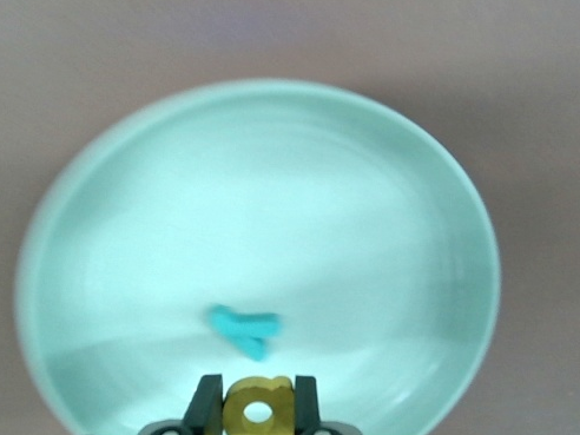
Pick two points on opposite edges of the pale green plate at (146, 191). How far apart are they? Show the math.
Actual span: about 20.7 cm
Edges: (19, 264), (499, 266)
Span in the image = sqrt((499 - 19)^2 + (266 - 264)^2) = 480 px
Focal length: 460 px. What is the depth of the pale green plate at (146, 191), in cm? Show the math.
Distance = focal length * actual span / span in the image = 460 * 20.7 / 480 = 19.8 cm
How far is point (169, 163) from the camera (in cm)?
17.9
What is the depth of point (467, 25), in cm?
18.4
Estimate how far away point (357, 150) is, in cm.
18.7
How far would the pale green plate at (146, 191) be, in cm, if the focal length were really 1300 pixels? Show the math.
Distance = focal length * actual span / span in the image = 1300 * 20.7 / 480 = 56.1 cm
